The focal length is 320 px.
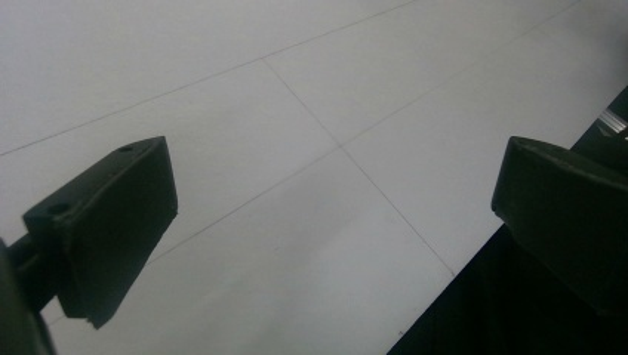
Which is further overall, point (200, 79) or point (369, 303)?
point (200, 79)

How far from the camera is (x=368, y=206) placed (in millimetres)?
200

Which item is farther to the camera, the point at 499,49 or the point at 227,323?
the point at 499,49

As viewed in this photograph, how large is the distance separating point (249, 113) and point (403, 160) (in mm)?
110

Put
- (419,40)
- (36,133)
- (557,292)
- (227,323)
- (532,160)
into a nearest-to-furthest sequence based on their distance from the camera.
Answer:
1. (532,160)
2. (227,323)
3. (36,133)
4. (557,292)
5. (419,40)

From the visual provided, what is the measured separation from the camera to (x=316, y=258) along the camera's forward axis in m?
0.177

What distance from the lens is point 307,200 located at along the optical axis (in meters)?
0.193

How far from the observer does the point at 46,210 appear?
0.053 m

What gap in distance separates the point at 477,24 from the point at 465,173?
0.637 feet

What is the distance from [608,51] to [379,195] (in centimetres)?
36.9

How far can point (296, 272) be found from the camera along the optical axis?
0.561 feet

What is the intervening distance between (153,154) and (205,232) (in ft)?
0.335

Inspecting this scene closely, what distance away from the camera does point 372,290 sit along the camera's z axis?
176 millimetres

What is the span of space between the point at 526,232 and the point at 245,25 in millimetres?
244

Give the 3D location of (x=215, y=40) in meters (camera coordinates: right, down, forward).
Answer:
(-0.072, -0.102, 0.238)

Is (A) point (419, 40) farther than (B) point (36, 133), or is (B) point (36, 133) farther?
(A) point (419, 40)

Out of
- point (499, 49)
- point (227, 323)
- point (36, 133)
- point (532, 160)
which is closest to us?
point (532, 160)

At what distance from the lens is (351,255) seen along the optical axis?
0.183 metres

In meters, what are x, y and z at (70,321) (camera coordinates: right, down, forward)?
(-0.106, 0.063, 0.139)

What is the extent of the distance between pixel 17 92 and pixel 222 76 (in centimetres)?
11.7

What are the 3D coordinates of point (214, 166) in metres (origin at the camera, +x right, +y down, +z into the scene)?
(-0.058, -0.006, 0.190)

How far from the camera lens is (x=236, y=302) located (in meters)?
0.157

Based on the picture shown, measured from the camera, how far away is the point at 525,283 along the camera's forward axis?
0.662 ft
